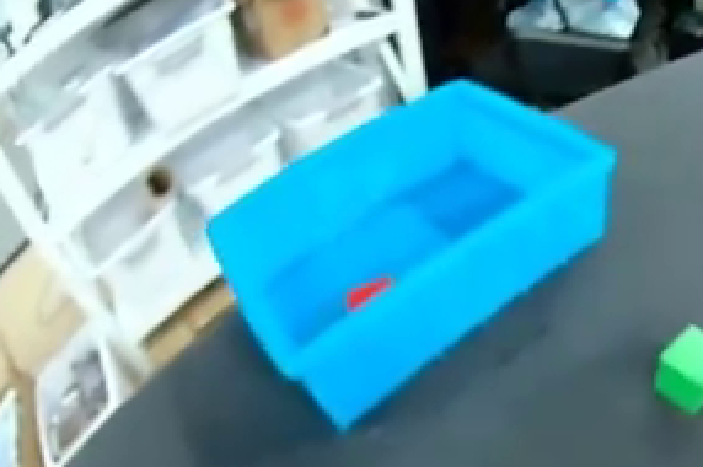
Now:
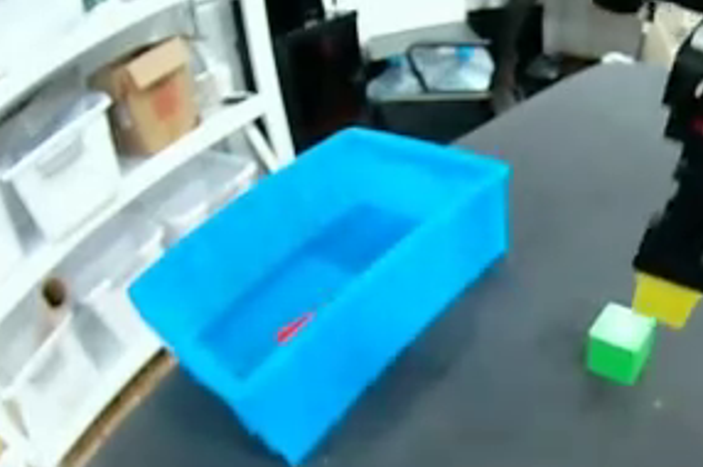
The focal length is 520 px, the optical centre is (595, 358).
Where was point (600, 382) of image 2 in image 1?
[665, 405]
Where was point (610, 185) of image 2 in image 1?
out of view
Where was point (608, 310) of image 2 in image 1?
[687, 333]
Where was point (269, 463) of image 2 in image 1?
[319, 422]
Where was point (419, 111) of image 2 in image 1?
[555, 52]
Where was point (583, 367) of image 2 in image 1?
[651, 386]
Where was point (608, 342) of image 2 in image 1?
[679, 369]
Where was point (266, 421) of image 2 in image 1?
[319, 385]
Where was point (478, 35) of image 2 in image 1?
out of view
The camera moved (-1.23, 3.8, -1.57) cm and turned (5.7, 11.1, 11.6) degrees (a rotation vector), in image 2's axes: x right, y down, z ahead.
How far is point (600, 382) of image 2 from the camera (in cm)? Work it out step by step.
Match in image 1: (665, 405)
Lens distortion: small
Corrected for the turn = (665, 405) rotated by (-5.7, -11.1, -11.6) degrees = (578, 452)
Disparity in y = 452 − 382 = 70 px
Pixels from centre = 452 − 358 = 94 px
Depth = (focal length × move down − pixels from centre × move ahead) / disparity = (520 × 3.8 − 94 × (-1.57)) / 70 = (1976 − (-147.58)) / 70 = 2123.58 / 70 = 30.3 cm
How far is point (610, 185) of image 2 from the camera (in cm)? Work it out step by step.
Match in image 1: out of view, so can't triangulate
Depth ≈ 45.4 cm
